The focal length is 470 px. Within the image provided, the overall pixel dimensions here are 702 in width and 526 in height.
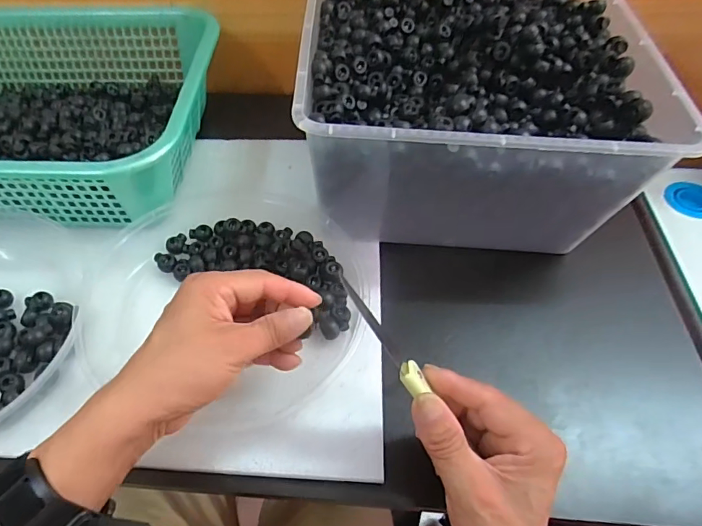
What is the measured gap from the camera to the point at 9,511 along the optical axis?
21.0cm

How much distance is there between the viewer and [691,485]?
34.4cm

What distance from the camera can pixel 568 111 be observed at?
44.0 centimetres

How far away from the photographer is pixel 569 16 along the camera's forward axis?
49.6 centimetres

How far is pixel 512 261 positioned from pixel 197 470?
35.9 cm

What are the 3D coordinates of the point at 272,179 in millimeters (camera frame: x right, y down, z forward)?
(-86, -89, 505)

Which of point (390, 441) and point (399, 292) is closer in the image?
point (390, 441)

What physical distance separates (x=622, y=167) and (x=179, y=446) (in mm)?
391

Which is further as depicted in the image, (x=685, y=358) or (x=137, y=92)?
(x=137, y=92)

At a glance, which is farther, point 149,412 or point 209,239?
point 209,239

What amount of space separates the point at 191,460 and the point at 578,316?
36.1 centimetres

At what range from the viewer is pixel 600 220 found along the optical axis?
43.4 centimetres

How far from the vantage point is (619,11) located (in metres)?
0.48

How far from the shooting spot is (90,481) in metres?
0.23

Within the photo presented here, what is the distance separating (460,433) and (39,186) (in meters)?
0.39

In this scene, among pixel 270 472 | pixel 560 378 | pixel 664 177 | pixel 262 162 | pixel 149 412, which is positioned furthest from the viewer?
pixel 664 177

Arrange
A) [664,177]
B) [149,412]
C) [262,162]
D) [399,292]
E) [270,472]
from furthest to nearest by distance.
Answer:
[664,177] → [262,162] → [399,292] → [270,472] → [149,412]

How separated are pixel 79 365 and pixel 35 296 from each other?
3.26 inches

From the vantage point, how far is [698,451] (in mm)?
362

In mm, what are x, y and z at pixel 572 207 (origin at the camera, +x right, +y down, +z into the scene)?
(183, -45, 418)

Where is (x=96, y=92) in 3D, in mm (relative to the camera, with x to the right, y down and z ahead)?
(-309, -205, 550)

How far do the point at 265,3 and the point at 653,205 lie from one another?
56.0cm

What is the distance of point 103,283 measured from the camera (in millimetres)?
385
